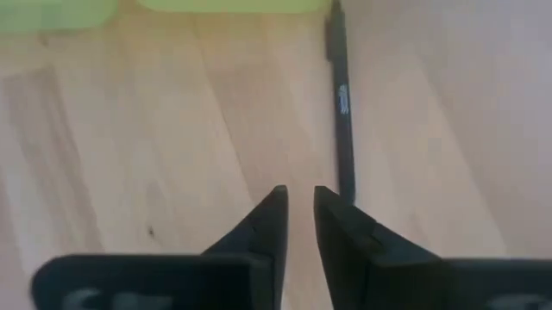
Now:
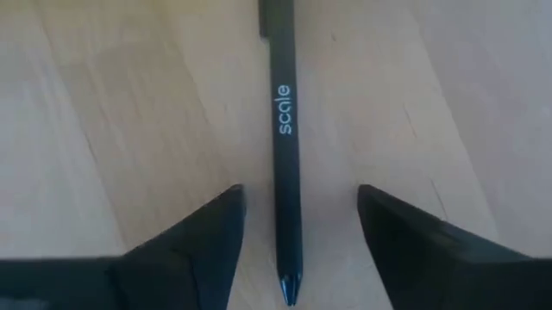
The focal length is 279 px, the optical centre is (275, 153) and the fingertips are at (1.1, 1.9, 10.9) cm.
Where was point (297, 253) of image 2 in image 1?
[355, 187]
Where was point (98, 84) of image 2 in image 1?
[234, 89]
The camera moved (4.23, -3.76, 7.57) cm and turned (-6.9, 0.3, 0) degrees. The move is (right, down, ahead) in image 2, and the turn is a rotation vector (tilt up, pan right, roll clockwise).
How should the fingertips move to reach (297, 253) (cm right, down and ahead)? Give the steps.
In image 1: (355, 187)
Lens distortion: small
Corrected for the turn = (355, 187) rotated by (6.9, -0.3, 0) degrees = (353, 153)
Shift in y = 153 - 253 = -100 px
Pixels from centre = 153 - 153 = 0 px
Depth = (focal length * move down - pixels from centre * move ahead) / shift = (279 * (-3.76) - 0 * 7.57) / (-100) = (-1049.04 - 0) / (-100) = -1049.04 / (-100) = 10.5 cm
Right of the camera = (x - centre x) * depth / focal length = (297 - 275) * 10.5 / 279 = 0.8 cm
Down from the camera = (y - centre y) * depth / focal length = (253 - 153) * 10.5 / 279 = 3.8 cm
Offset = (right, down, depth) - fingertips = (0.8, 3.8, 10.5) - (1.1, 1.9, 10.9) = (-0.3, 1.9, -0.4) cm
Between the fingers? maybe
